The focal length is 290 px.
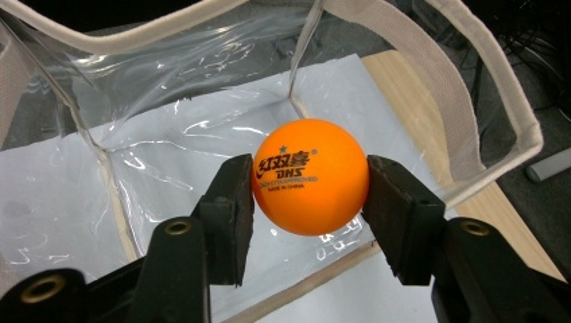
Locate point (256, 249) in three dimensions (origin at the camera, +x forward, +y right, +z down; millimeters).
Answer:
(306, -30, 93)

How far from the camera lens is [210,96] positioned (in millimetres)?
363

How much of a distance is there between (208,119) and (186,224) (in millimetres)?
299

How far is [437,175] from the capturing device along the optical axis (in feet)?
1.241

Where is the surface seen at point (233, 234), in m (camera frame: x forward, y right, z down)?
(0.070, -0.012, 0.018)

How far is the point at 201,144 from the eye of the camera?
13.38 inches

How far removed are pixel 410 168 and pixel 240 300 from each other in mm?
253

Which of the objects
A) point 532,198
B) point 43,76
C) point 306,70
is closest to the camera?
point 43,76

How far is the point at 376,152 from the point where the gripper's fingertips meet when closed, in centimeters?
28.1

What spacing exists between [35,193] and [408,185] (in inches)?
14.31

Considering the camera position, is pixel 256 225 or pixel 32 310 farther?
pixel 256 225

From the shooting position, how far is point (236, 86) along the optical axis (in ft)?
1.214

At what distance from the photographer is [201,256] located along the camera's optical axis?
0.059 meters

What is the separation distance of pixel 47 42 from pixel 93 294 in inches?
7.16

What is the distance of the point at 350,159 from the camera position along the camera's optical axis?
7.4 cm

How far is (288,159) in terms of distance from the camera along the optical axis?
7.1 centimetres

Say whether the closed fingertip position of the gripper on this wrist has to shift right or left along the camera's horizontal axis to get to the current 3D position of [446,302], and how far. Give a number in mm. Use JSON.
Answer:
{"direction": "right", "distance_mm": 27}

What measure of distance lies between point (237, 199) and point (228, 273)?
0.019 metres

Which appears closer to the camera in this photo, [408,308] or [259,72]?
[408,308]

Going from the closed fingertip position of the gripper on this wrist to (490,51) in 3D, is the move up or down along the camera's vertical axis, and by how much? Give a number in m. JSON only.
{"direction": "up", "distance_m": 0.072}

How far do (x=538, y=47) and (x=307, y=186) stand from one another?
1.929 metres

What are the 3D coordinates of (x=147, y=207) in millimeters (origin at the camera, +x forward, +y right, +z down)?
(307, -144, 49)

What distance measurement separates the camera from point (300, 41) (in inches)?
10.88

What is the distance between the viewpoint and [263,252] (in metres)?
0.305

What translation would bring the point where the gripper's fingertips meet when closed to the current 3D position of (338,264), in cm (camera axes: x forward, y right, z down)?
(-0.5, 1.1, 3.2)

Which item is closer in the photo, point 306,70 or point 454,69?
point 454,69

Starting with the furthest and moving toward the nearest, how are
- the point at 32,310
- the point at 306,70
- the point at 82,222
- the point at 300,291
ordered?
the point at 306,70, the point at 82,222, the point at 300,291, the point at 32,310
